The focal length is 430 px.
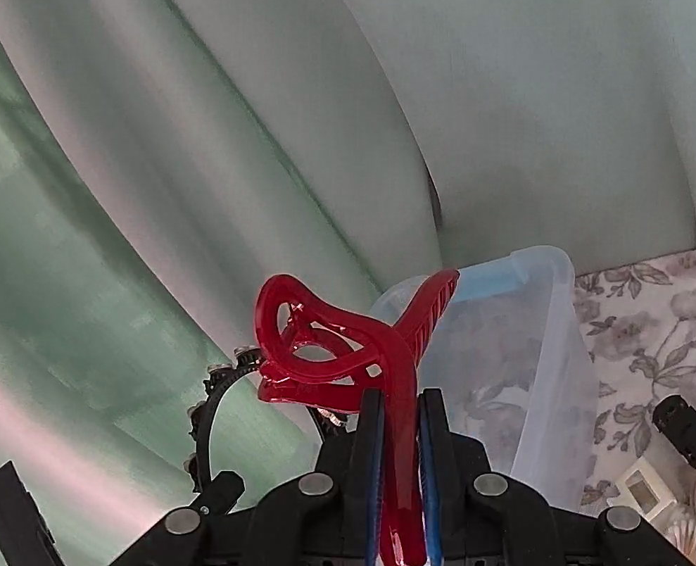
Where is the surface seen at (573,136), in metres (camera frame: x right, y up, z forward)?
(0.199, 0.133, 0.334)

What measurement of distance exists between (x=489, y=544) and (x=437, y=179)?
0.408 m

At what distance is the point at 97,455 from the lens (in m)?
0.269

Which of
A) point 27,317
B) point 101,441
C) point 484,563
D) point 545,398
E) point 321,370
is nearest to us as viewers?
point 484,563

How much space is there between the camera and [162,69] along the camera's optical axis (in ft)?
1.129

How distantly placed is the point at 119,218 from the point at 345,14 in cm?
27.0

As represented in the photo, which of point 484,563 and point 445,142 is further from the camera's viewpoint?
point 445,142

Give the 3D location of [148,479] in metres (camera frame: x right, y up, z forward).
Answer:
(-0.163, -0.154, 0.294)

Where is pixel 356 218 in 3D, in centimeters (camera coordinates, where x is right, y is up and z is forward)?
(0.9, 7.0, 47.1)

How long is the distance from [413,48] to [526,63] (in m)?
0.095

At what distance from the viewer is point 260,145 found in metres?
0.412

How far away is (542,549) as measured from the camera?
5.7 centimetres

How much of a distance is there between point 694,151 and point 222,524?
42.0 centimetres

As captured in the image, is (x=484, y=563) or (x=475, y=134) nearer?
(x=484, y=563)

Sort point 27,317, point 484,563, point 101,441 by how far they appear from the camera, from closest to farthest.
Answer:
point 484,563 < point 101,441 < point 27,317

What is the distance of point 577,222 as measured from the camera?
1.347 feet

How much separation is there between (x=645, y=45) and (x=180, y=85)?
40.6 cm

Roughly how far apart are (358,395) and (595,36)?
1.066ft

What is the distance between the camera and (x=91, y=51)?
31.6cm

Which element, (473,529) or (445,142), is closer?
(473,529)

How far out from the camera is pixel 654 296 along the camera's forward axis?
1.262 ft

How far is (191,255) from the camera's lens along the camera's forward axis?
14.39 inches

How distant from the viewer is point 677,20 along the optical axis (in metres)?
0.204
